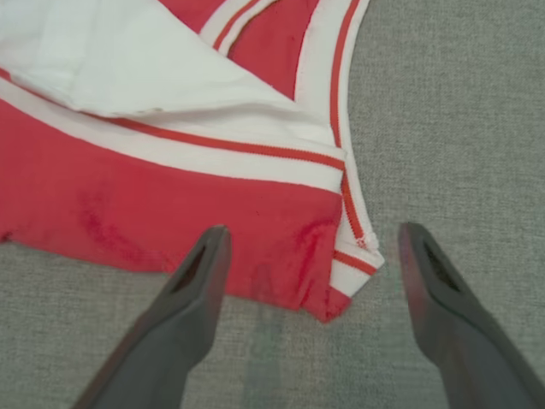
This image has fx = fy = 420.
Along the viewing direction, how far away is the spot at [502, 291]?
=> Approx. 0.154 m.
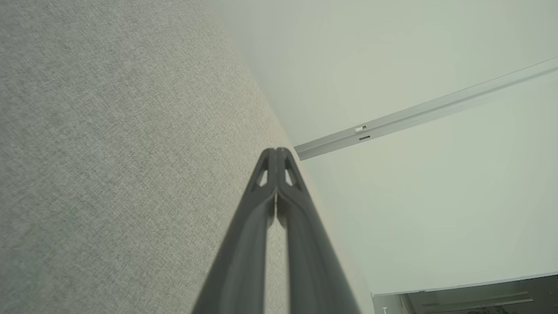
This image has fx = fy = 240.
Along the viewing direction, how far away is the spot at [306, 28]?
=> Approx. 0.635 m.
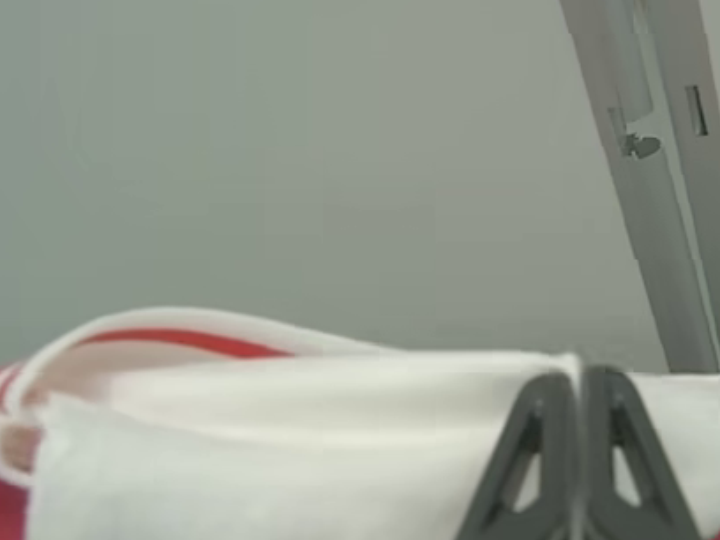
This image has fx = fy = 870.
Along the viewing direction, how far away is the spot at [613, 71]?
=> Approx. 0.527 m.
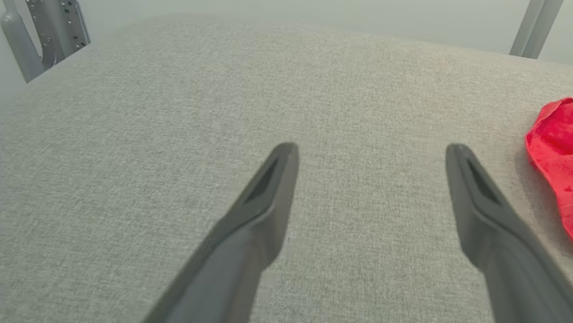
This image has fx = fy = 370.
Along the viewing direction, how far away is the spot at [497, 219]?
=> Approx. 0.070 m.
